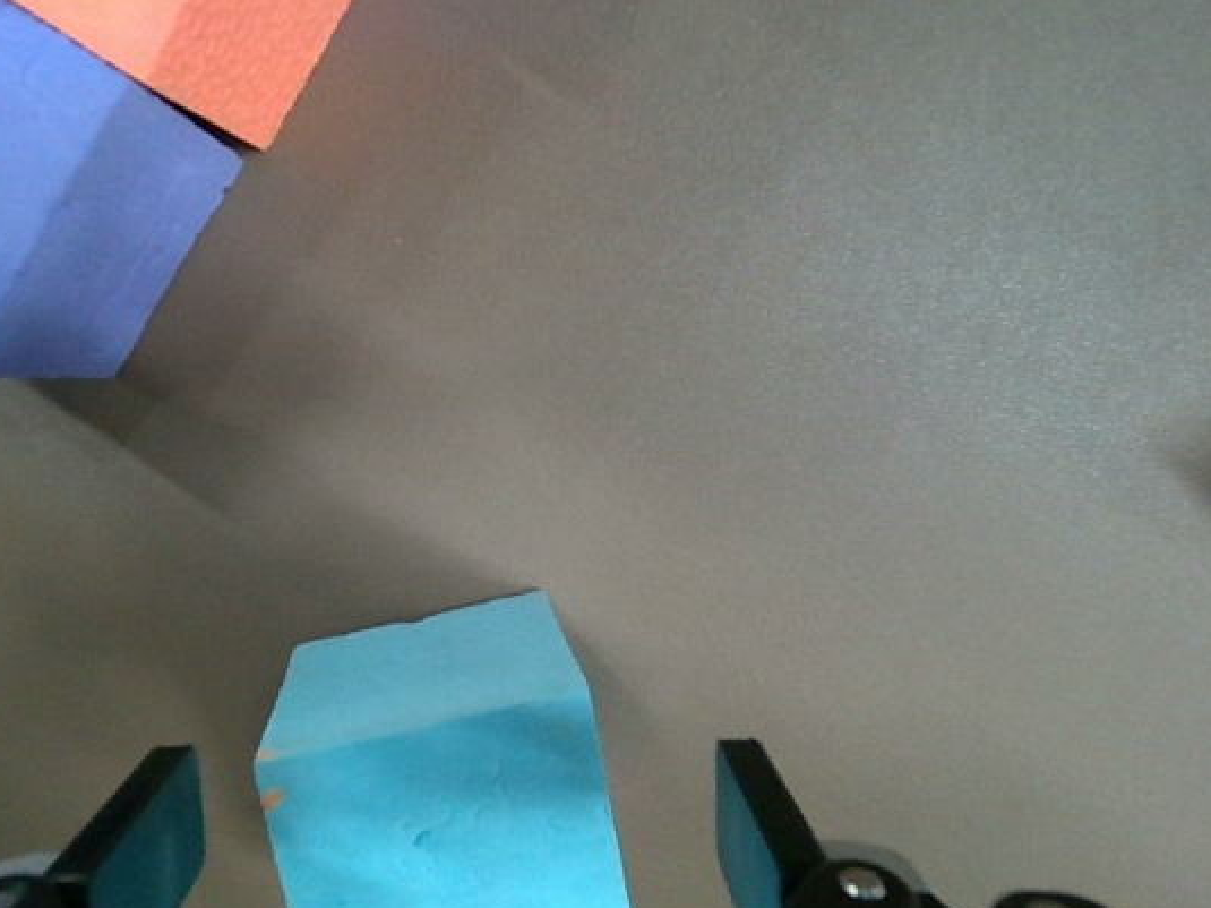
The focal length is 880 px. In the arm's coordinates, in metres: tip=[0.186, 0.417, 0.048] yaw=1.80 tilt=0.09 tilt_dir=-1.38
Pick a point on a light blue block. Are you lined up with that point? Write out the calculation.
Light blue block: pixel (431, 771)
Going straight down, the gripper lands at: (461, 754)
Gap right in the image ~ -0.005 m
Gap up in the image ~ 0.001 m
Image right, in the arm's axes = (cos(yaw), sin(yaw)) = (cos(1.80), sin(1.80)) = (-0.227, 0.974)
Image up, in the arm's axes = (-sin(yaw), cos(yaw)) = (-0.974, -0.227)
Move = gap right * image right + gap up * image up = -0.005 * (-0.227, 0.974) + 0.001 * (-0.974, -0.227) = (0.000, -0.005) m
New position = tip + move = (0.186, 0.417) + (0.000, -0.005) = (0.186, 0.412) m
Distance to move = sqrt(0.000**2 + (-0.005)**2) = 0.005 m
Lined up (within 0.02 m)? 0.005 < 0.02, so yes
